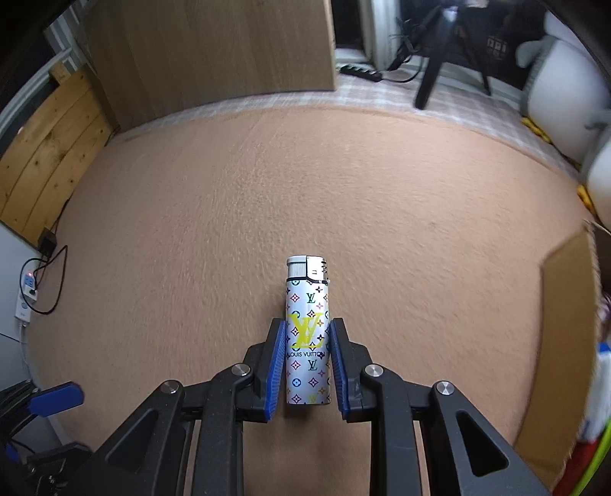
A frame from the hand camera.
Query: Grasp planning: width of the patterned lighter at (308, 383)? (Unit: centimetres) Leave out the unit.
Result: 2.1
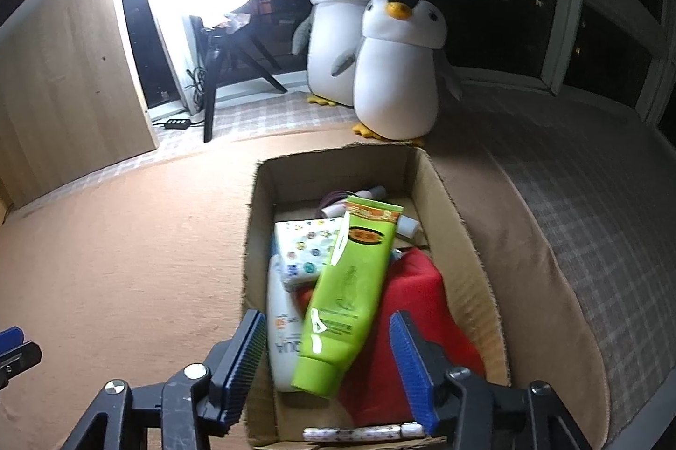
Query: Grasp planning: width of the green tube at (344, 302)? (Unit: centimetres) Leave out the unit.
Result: 4.3
